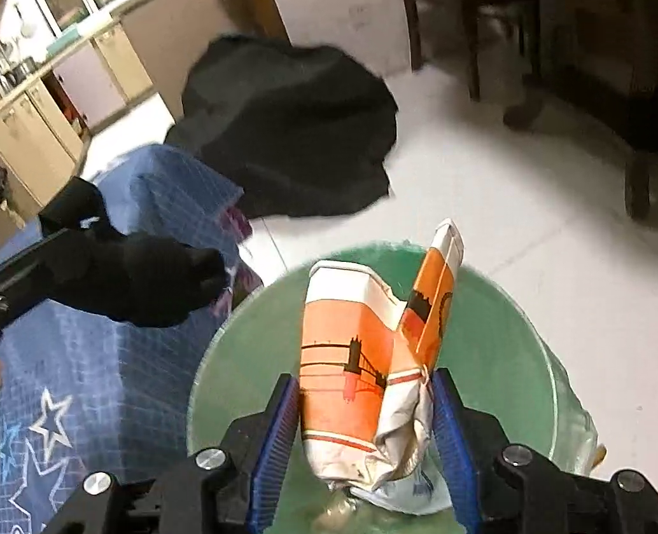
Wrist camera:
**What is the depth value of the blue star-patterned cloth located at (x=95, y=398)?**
245 millimeters

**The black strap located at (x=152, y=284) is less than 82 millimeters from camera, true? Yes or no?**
No

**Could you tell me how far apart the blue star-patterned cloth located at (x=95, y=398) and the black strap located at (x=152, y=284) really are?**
185 millimeters

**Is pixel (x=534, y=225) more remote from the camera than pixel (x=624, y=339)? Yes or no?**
Yes

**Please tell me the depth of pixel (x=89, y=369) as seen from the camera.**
265 millimeters

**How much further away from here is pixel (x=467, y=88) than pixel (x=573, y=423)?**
1169 millimeters

